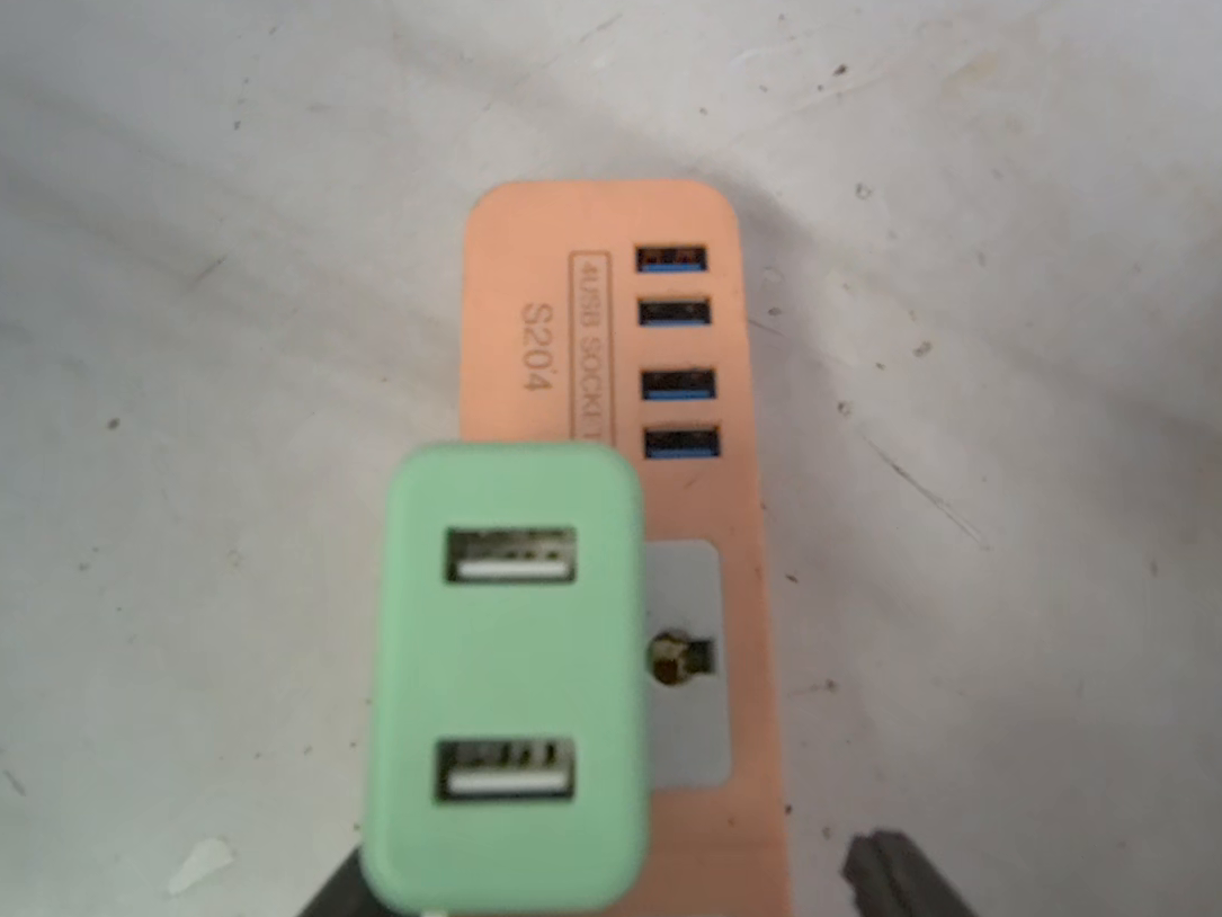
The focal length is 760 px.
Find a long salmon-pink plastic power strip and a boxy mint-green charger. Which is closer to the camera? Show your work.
Long salmon-pink plastic power strip: pixel (507, 255), depth ≈ 12.8 cm
Boxy mint-green charger: pixel (507, 670), depth ≈ 7.0 cm
Comparison: 7.0 < 12.8
Closer: boxy mint-green charger
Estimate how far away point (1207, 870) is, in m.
0.14
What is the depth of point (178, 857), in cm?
13.2
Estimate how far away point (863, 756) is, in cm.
13.9
